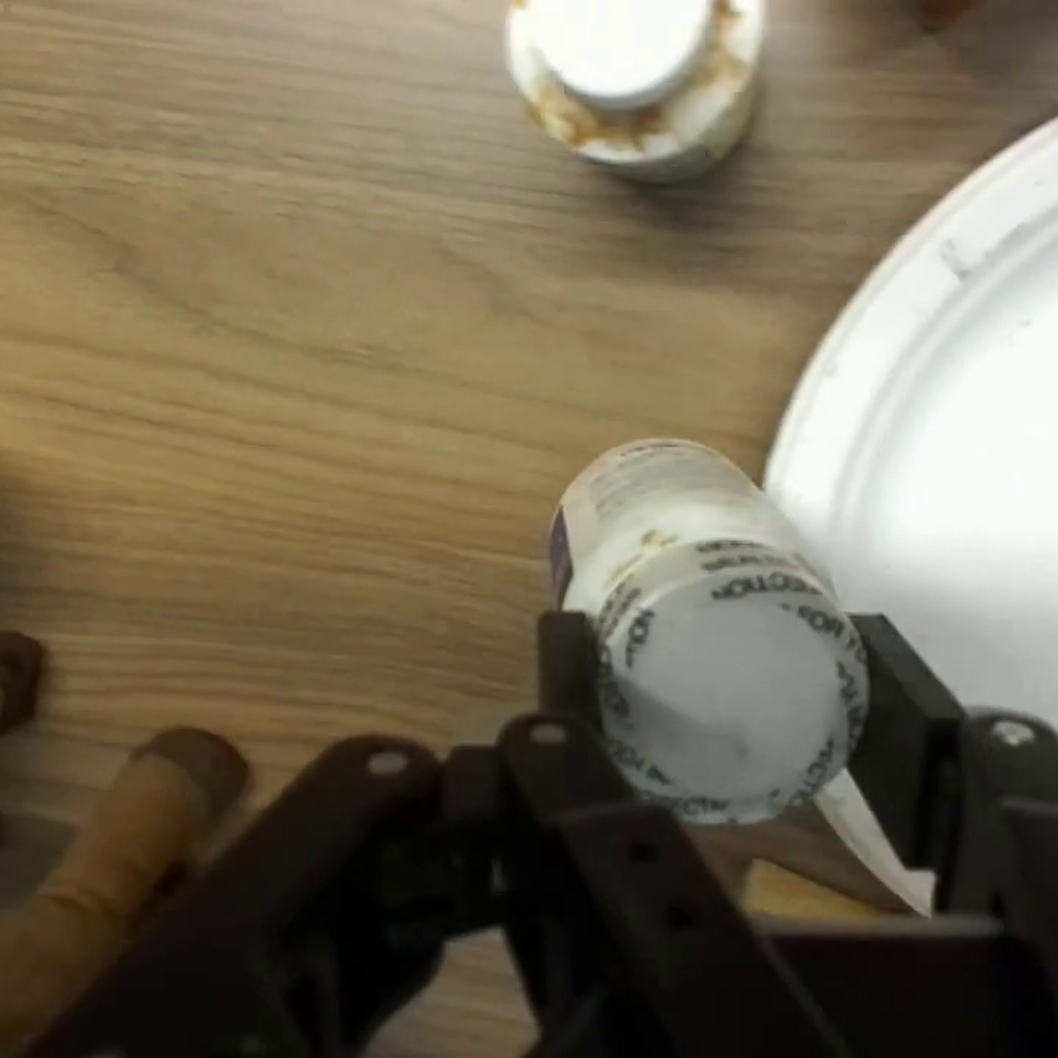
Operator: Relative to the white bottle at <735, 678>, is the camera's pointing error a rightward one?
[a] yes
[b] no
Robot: [b]
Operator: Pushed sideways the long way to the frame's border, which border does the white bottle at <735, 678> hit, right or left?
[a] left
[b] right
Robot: [a]
